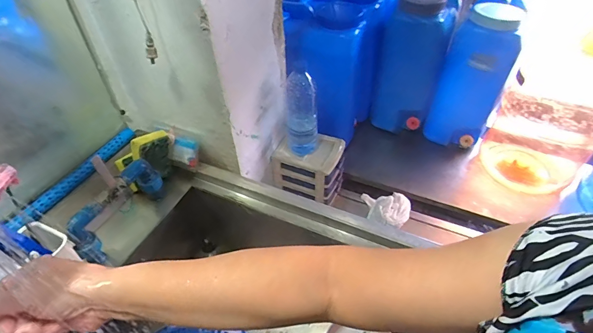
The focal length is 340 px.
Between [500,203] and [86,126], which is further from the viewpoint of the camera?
[500,203]

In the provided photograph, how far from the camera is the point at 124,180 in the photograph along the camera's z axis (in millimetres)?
646

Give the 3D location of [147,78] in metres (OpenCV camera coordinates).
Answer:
(-0.307, -0.182, 0.709)

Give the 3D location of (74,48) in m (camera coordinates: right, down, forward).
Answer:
(-0.442, -0.235, 0.685)

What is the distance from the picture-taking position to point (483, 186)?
1071mm

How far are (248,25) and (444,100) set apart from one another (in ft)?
2.711

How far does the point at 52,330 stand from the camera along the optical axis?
32.7 centimetres

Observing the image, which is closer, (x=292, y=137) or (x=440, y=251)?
(x=440, y=251)

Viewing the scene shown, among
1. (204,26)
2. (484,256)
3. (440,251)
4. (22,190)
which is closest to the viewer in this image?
(484,256)

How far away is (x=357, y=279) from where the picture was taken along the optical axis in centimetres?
32.4

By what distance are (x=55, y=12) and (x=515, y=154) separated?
4.525 feet

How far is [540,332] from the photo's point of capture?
0.700ft

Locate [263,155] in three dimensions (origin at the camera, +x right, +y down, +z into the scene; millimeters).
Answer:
(-84, -28, 887)

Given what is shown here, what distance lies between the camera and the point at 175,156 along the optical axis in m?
0.773

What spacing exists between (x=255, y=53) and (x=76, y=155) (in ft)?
1.376

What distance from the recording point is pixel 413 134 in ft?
3.883

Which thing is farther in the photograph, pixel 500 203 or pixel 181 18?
pixel 500 203

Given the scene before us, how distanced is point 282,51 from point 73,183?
527mm

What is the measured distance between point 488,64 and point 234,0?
0.772 meters

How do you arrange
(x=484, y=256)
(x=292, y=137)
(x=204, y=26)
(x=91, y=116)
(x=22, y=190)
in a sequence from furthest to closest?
(x=292, y=137) → (x=91, y=116) → (x=22, y=190) → (x=204, y=26) → (x=484, y=256)

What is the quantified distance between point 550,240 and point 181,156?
69.2cm

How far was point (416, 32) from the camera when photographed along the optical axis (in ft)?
3.391

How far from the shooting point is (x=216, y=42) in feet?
1.936
